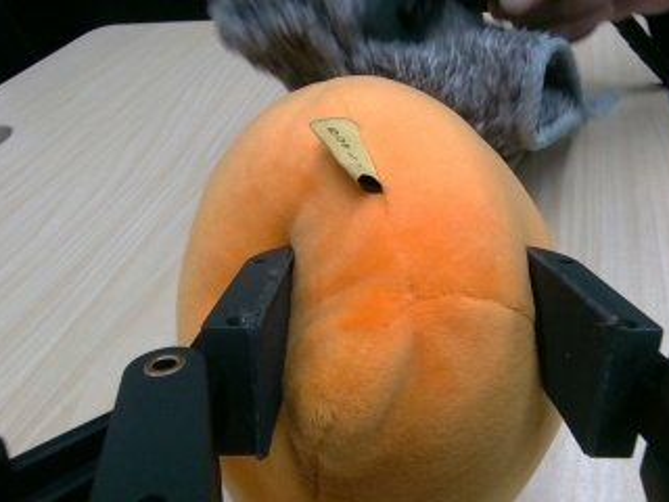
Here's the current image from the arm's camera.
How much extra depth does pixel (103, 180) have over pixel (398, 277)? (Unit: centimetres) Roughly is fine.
about 25 centimetres
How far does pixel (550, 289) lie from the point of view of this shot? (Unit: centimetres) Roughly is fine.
about 8 centimetres
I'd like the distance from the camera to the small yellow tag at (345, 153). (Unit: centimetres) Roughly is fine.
about 9 centimetres
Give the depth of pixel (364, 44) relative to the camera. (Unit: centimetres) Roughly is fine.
about 16 centimetres
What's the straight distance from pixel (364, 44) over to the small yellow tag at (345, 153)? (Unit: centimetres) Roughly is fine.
about 9 centimetres
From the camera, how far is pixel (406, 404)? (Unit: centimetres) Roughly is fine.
about 7 centimetres
